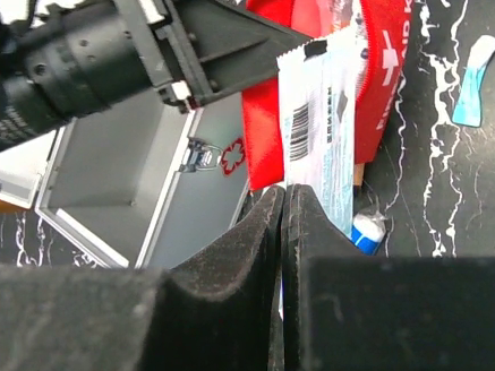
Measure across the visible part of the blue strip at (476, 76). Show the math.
Actual size ≈ 7.7 cm
Edges: (465, 126), (485, 36)
Size in the image = √((485 − 465)² + (126 − 36)²) = 92 px
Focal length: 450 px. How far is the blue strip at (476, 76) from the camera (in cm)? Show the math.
Depth = focal length × actual size / size in the image = 450 × 7.7 / 92 = 37.7 cm
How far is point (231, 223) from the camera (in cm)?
45.9
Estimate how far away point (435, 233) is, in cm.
37.7
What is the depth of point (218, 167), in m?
0.404
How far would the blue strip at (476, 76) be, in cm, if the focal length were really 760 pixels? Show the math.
Depth = focal length × actual size / size in the image = 760 × 7.7 / 92 = 63.6 cm
